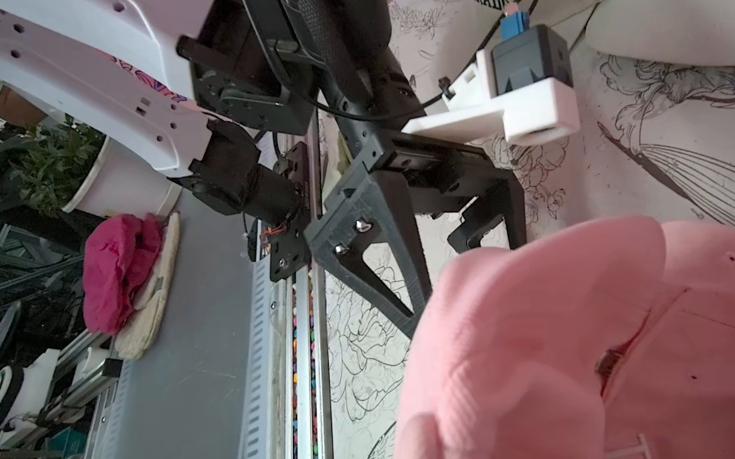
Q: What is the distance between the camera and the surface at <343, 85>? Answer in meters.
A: 0.247 meters, roughly.
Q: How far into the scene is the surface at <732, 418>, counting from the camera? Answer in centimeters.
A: Roughly 16.4 centimeters.
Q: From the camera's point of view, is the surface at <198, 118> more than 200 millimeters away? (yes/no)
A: Yes
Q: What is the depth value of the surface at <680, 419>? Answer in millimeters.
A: About 174 millimeters.
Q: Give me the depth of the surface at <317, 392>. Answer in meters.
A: The surface at <317, 392> sits about 0.436 meters away.
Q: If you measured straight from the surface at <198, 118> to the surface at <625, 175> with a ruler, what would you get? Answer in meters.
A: Around 0.441 meters.
